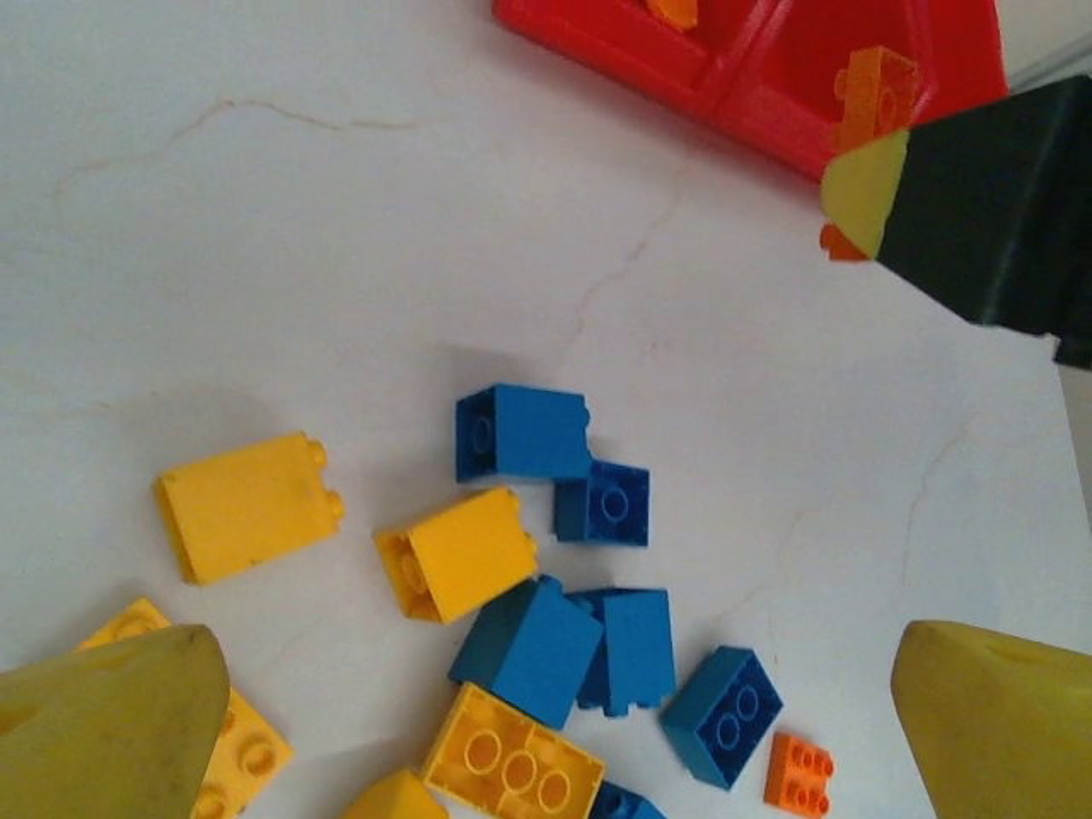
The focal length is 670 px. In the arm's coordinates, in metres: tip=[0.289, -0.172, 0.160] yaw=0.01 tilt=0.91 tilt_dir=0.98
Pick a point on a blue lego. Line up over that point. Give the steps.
Blue lego: pixel (726, 707)
Spot straight below the gripper: (286, 621)
Error right in the picture ≈ 0.177 m
Error up in the picture ≈ -0.040 m
Picture right, in the arm's axes = (cos(yaw), sin(yaw)) = (cos(0.01), sin(0.01)) = (1.000, 0.010)
Picture up, in the arm's axes = (-sin(yaw), cos(yaw)) = (-0.010, 1.000)
Move = error right × picture right + error up × picture up = 0.177 × (1.000, 0.010) + (-0.040) × (-0.010, 1.000) = (0.177, -0.038) m
Target = tip + move = (0.289, -0.172) + (0.177, -0.038) = (0.466, -0.210) m
Distance to move = √(0.177² + (-0.038)²) = 0.181 m
Lined up already (within 0.02 m)? 0.181 ≥ 0.02, so no
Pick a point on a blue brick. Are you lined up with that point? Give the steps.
Blue brick: pixel (514, 430)
Spot straight below the gripper: (286, 621)
Error right in the picture ≈ 0.063 m
Error up in the picture ≈ 0.062 m
Picture right, in the arm's axes = (cos(yaw), sin(yaw)) = (cos(0.01), sin(0.01)) = (1.000, 0.010)
Picture up, in the arm's axes = (-sin(yaw), cos(yaw)) = (-0.010, 1.000)
Move = error right × picture right + error up × picture up = 0.063 × (1.000, 0.010) + 0.062 × (-0.010, 1.000) = (0.062, 0.063) m
Target = tip + move = (0.289, -0.172) + (0.062, 0.063) = (0.351, -0.109) m
Distance to move = √(0.062² + 0.063²) = 0.088 m
Lined up (within 0.02 m)? 0.088 ≥ 0.02, so no
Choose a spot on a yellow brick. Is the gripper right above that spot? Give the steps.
Yellow brick: pixel (244, 507)
Spot straight below the gripper: (286, 621)
Error right in the picture ≈ -0.021 m
Error up in the picture ≈ 0.031 m
Picture right, in the arm's axes = (cos(yaw), sin(yaw)) = (cos(0.01), sin(0.01)) = (1.000, 0.010)
Picture up, in the arm's axes = (-sin(yaw), cos(yaw)) = (-0.010, 1.000)
Move = error right × picture right + error up × picture up = -0.021 × (1.000, 0.010) + 0.031 × (-0.010, 1.000) = (-0.021, 0.031) m
Target = tip + move = (0.289, -0.172) + (-0.021, 0.031) = (0.268, -0.141) m
Distance to move = √((-0.021)² + 0.031²) = 0.037 m
Lined up (within 0.02 m)? 0.037 ≥ 0.02, so no
